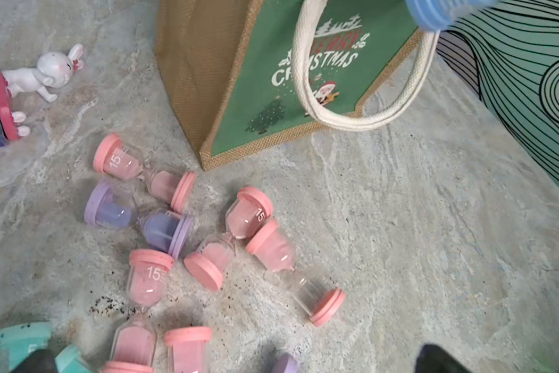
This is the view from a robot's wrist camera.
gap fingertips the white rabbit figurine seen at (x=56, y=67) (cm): 40
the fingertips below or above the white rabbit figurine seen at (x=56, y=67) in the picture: below
